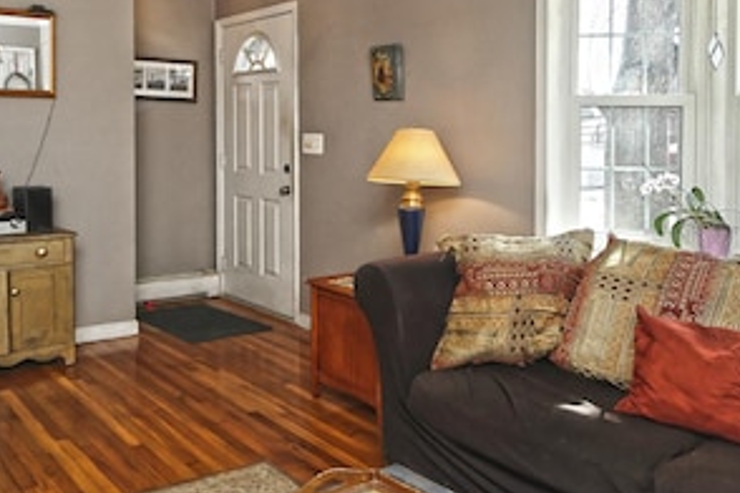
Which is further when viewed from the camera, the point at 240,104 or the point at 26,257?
the point at 240,104

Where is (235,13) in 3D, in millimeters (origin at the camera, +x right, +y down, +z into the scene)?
(-960, -1650, 5378)

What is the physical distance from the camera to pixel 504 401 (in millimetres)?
2439

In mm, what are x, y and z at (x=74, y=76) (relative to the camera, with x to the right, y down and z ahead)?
(-1733, -995, 4359)

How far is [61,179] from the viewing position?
439 centimetres

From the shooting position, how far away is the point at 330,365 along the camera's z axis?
3.61 metres

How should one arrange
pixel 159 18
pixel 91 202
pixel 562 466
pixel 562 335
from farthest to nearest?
pixel 159 18 > pixel 91 202 > pixel 562 335 > pixel 562 466

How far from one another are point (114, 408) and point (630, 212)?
2.43 metres

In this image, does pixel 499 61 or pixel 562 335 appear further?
pixel 499 61

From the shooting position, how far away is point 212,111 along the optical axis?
5.66 metres

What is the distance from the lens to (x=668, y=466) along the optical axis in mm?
2041

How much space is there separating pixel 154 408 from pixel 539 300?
1.78 m

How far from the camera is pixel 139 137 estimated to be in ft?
17.6

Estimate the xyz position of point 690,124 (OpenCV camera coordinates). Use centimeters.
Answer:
(129, -51, 337)

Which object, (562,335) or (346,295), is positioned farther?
(346,295)

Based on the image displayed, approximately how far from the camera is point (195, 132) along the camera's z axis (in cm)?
563

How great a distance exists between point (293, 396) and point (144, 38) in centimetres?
294

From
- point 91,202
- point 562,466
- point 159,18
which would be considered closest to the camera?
point 562,466

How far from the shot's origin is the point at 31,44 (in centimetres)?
419

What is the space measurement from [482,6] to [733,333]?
6.70 feet

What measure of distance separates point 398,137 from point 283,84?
1521mm

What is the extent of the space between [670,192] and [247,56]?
3049 mm

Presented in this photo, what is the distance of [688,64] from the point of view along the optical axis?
338cm
